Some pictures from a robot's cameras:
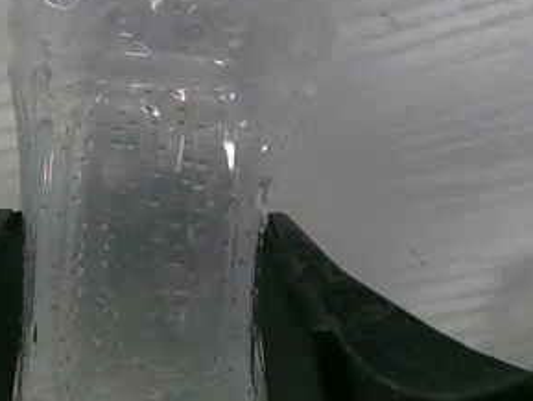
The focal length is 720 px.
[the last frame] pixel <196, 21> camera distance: 6 in.
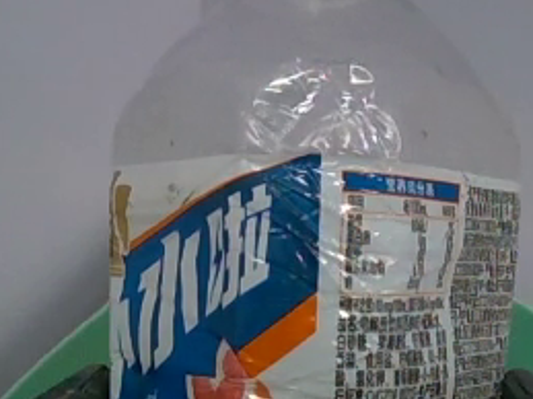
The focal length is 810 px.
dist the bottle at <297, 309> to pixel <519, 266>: 19 in.
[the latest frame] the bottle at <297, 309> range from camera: 5 in.
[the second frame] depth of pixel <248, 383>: 5 in.
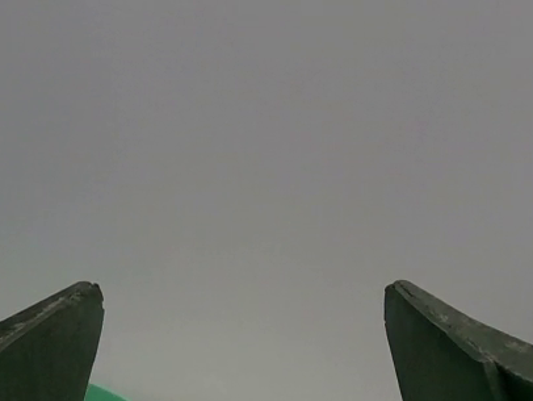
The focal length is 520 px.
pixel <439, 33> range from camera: 24 in.
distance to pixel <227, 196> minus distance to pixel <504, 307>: -6 in.
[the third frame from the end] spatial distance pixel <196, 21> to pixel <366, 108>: 2 in.
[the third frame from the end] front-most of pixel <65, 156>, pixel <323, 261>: Pixel <323, 261>.
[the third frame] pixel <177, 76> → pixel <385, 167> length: 11 in.
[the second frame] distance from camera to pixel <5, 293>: 19 in.
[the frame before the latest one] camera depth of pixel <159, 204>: 5 in.
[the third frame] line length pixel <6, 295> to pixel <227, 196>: 12 in.
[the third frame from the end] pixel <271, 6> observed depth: 7 in.
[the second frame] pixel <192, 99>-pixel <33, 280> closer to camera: Pixel <192, 99>.
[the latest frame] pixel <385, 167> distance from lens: 26 in.
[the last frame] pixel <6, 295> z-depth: 25 in.
